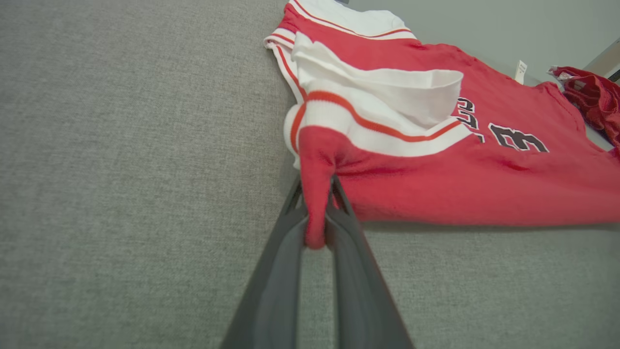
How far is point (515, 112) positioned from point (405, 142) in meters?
0.228

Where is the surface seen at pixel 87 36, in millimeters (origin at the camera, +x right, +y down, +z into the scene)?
(-152, -89, 151)

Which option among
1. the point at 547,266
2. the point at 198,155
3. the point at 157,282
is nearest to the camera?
the point at 157,282

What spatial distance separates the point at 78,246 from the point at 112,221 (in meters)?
0.015

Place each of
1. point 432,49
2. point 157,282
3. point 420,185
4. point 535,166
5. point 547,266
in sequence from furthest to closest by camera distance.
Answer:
point 432,49 → point 535,166 → point 547,266 → point 420,185 → point 157,282

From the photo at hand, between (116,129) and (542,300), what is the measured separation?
295 millimetres

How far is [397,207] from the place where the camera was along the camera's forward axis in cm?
13.8

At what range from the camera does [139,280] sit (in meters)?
0.097

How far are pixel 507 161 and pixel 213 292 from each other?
0.238 meters

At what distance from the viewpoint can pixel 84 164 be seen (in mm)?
109

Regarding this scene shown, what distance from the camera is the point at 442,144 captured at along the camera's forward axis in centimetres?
17.5

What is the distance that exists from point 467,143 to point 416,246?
0.102 meters

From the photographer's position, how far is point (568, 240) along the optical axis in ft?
0.633

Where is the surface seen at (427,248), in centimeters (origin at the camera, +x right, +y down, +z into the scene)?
(7.3, 5.1, 14.6)

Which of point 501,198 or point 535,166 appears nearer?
point 501,198

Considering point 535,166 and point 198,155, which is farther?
point 535,166

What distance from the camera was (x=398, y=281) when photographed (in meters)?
0.132

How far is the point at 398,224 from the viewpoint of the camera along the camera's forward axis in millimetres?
148

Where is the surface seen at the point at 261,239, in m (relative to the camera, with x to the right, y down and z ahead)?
(-0.025, 0.037, 0.119)

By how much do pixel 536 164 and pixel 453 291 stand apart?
0.516ft

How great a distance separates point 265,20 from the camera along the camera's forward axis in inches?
8.90

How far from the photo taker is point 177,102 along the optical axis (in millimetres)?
142

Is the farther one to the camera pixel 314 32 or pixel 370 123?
pixel 314 32
